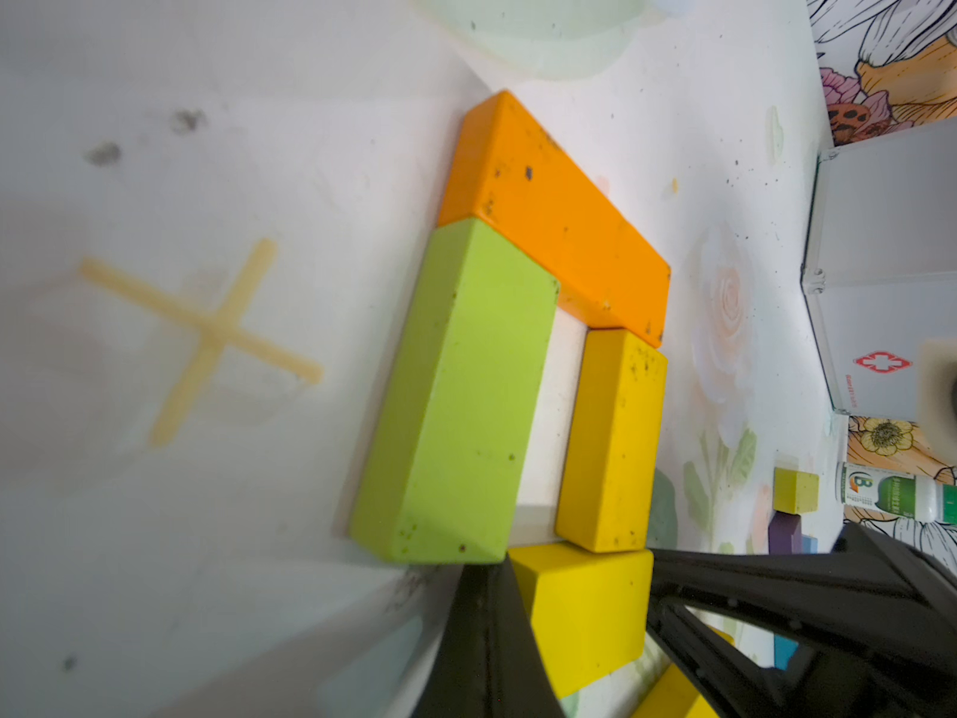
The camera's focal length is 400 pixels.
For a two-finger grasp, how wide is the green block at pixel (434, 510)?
approximately 32mm
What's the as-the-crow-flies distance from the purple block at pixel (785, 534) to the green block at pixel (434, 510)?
approximately 315mm
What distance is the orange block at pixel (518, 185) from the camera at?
approximately 86mm
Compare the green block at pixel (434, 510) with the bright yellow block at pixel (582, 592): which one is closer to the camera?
the green block
